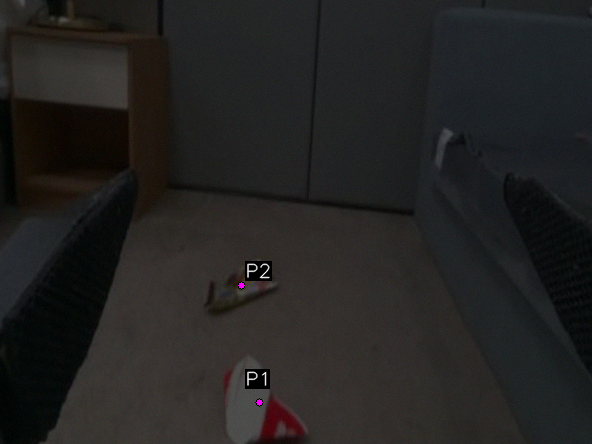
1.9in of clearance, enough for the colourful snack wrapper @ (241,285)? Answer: no
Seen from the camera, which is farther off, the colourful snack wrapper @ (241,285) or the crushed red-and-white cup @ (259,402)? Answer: the colourful snack wrapper
